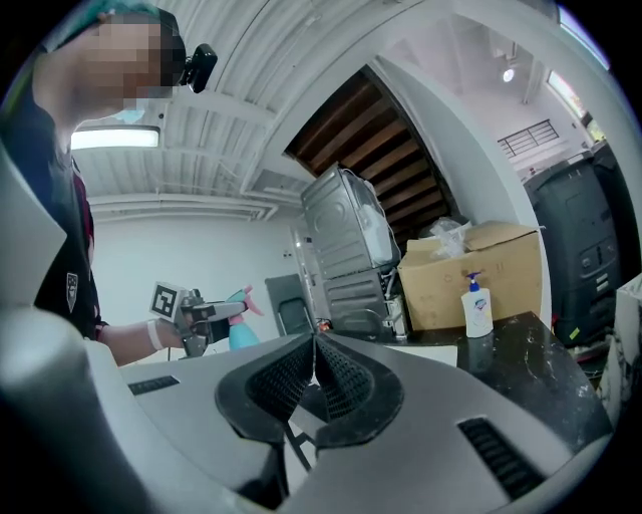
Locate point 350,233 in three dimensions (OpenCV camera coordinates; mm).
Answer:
(204, -159, 1038)

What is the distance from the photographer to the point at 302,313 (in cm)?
240.7

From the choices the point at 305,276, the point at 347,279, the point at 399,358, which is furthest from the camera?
the point at 305,276

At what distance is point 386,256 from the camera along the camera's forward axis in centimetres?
100.4

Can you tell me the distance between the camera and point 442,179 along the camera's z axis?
65.37 inches

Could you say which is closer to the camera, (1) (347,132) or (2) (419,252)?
(2) (419,252)

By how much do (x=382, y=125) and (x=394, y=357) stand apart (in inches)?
79.65

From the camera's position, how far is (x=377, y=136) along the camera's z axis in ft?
4.544

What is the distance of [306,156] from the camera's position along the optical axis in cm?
171.5

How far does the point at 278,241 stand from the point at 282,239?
0.347 feet

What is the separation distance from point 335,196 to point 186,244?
7.118ft

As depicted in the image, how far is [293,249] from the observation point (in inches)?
116.06

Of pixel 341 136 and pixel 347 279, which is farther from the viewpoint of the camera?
pixel 341 136

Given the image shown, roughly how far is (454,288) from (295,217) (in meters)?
3.045

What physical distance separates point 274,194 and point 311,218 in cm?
125.1

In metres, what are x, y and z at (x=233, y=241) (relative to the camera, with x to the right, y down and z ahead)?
(-1.416, -0.238, 2.234)

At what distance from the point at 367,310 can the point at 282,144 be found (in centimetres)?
181.0

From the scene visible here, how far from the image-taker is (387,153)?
153.8cm

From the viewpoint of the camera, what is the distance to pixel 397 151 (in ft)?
4.775

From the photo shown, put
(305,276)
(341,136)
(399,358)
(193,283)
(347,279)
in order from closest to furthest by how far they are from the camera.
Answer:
(399,358)
(347,279)
(341,136)
(193,283)
(305,276)

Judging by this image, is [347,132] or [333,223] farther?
[347,132]

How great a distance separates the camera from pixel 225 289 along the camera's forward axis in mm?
1935

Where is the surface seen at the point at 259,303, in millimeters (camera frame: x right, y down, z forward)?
(-949, 727, 2172)
